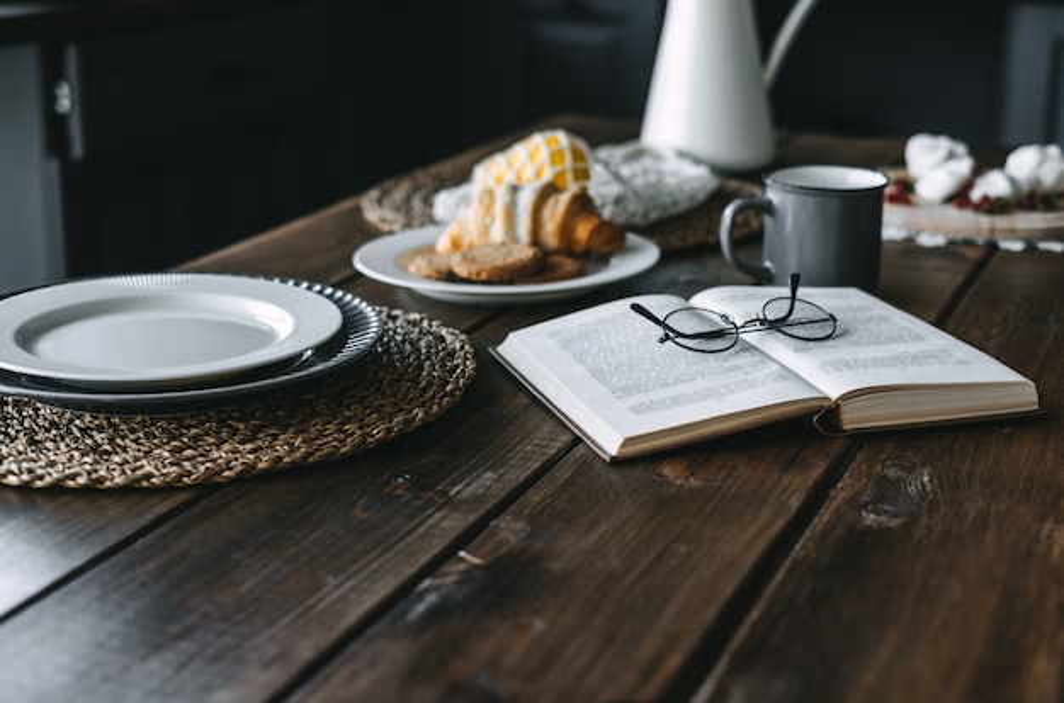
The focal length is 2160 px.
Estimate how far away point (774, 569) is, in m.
0.997
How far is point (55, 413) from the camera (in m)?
1.107
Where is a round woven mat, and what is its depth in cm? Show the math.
Position in the image: (663, 233)
Edge pixels: (364, 196), (758, 219)
Apparent size = sqrt((758 - 364)^2 + (219 - 196)^2) = 395 px
Physical size ≈ 28.3 cm
Distance from the camera = focal length * physical size / apparent size = 2160 * 28.3 / 395 = 154.8 cm
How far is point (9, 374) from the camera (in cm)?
110.7
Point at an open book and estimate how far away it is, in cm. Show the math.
Position in the image: (752, 372)
Edge pixels: (497, 357), (1032, 382)
Apparent size = sqrt((1032 - 497)^2 + (382 - 357)^2) = 536 px
Physical size ≈ 28.2 cm
Distance from the camera = focal length * physical size / apparent size = 2160 * 28.2 / 536 = 113.6 cm
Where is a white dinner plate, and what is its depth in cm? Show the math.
Position in the image: (449, 291)
Edge pixels: (357, 267), (653, 264)
Apparent size = sqrt((653 - 357)^2 + (267 - 264)^2) = 296 px
Physical size ≈ 18.5 cm
Distance from the camera = focal length * physical size / apparent size = 2160 * 18.5 / 296 = 135.0 cm
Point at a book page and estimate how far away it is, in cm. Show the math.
Position in the image: (862, 342)
Edge pixels: (696, 301), (1022, 379)
Apparent size = sqrt((1022 - 696)^2 + (379 - 301)^2) = 335 px
Physical size ≈ 18.0 cm
Distance from the camera = focal length * physical size / apparent size = 2160 * 18.0 / 335 = 116.1 cm
